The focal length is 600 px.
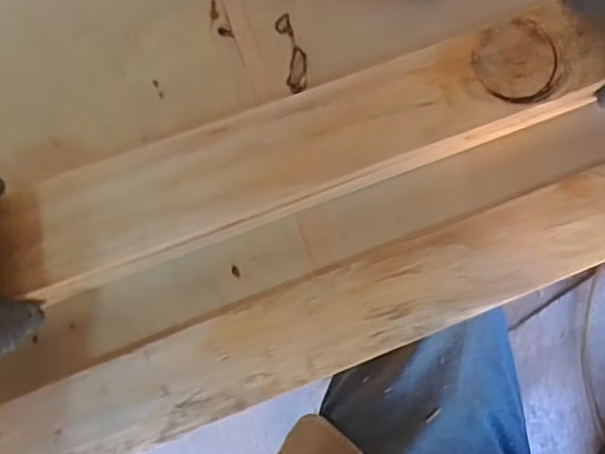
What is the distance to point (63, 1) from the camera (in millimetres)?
454

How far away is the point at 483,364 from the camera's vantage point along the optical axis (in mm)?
454

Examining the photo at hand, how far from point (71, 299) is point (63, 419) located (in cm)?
7.4

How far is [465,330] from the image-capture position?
0.458 metres

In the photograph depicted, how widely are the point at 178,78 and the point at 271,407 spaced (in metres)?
0.674

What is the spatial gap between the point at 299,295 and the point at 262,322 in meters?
0.029

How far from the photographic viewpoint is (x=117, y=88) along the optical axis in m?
0.440

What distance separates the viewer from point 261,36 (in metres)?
0.436

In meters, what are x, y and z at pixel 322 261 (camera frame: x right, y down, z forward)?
(0.015, 0.023, 0.407)

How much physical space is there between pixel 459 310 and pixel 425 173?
0.100 meters

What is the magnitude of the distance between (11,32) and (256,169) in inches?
8.37

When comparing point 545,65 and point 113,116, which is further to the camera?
point 113,116

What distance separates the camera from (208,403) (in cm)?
38.6

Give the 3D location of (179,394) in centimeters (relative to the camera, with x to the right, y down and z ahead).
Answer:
(-7.3, 10.4, 38.9)

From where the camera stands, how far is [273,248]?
41.2 cm

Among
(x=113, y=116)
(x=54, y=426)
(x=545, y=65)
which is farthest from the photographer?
(x=113, y=116)

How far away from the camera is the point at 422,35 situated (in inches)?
16.57

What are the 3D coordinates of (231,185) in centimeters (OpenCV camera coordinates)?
(-3.9, -2.4, 37.1)

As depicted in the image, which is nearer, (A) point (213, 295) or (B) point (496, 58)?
(B) point (496, 58)

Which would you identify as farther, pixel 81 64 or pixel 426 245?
pixel 81 64

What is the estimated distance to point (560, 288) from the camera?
93.0 cm

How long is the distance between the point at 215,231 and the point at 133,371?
10.1 centimetres

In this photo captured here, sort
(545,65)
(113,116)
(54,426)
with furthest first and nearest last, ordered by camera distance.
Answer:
(113,116) → (54,426) → (545,65)
